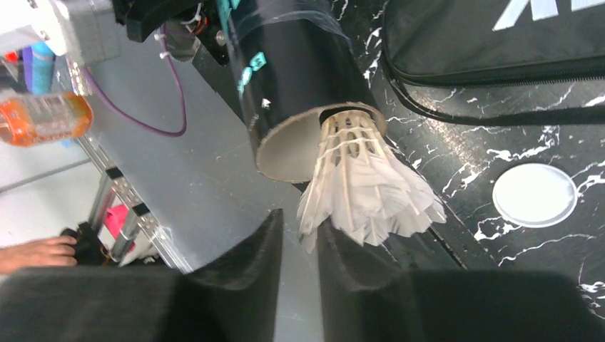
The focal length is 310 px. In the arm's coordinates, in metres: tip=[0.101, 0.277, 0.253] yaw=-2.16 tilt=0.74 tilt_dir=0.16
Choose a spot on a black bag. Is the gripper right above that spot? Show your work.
Black bag: pixel (501, 56)
Going straight down, the gripper lands at: (415, 129)
Offset right in the picture ≈ 0.068 m
Offset up in the picture ≈ 0.076 m
Picture right, in the arm's axes = (cos(yaw), sin(yaw)) = (cos(-2.16), sin(-2.16)) = (-0.556, -0.831)
Picture up, in the arm's axes = (-sin(yaw), cos(yaw)) = (0.831, -0.556)
Move = offset right × picture right + offset up × picture up = 0.068 × (-0.556, -0.831) + 0.076 × (0.831, -0.556) = (0.025, -0.099) m
Goal = tip + move = (0.101, 0.277) + (0.025, -0.099) = (0.126, 0.178) m
Distance to move = √(0.025² + (-0.099)²) = 0.102 m
Lined up (within 0.02 m)? 0.102 ≥ 0.02, so no
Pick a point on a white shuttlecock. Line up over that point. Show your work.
White shuttlecock: pixel (366, 192)
Going straight down, the gripper lands at: (415, 129)
Offset right in the picture ≈ 0.035 m (measured in the arm's xy plane; from this camera angle, the point appears left of the landing spot)
Offset up in the picture ≈ 0.023 m (measured in the arm's xy plane; from this camera angle, the point appears below the landing spot)
Picture right, in the arm's axes = (cos(yaw), sin(yaw)) = (cos(-2.16), sin(-2.16)) = (-0.556, -0.831)
Picture up, in the arm's axes = (-sin(yaw), cos(yaw)) = (0.831, -0.556)
Move = offset right × picture right + offset up × picture up = 0.035 × (-0.556, -0.831) + 0.023 × (0.831, -0.556) = (0.000, -0.042) m
Goal = tip + move = (0.101, 0.277) + (0.000, -0.042) = (0.101, 0.235) m
Distance to move = √(0.000² + (-0.042)²) = 0.042 m
Already lined up (within 0.02 m)? 0.042 ≥ 0.02, so no
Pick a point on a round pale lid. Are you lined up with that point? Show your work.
Round pale lid: pixel (534, 197)
Going straight down, the gripper lands at: (415, 129)
Offset right in the picture ≈ 0.121 m
Offset up in the picture ≈ -0.054 m
Picture right, in the arm's axes = (cos(yaw), sin(yaw)) = (cos(-2.16), sin(-2.16)) = (-0.556, -0.831)
Picture up, in the arm's axes = (-sin(yaw), cos(yaw)) = (0.831, -0.556)
Move = offset right × picture right + offset up × picture up = 0.121 × (-0.556, -0.831) + (-0.054) × (0.831, -0.556) = (-0.112, -0.071) m
Goal = tip + move = (0.101, 0.277) + (-0.112, -0.071) = (-0.011, 0.206) m
Distance to move = √((-0.112)² + (-0.071)²) = 0.133 m
Lined up (within 0.02 m)? 0.133 ≥ 0.02, so no
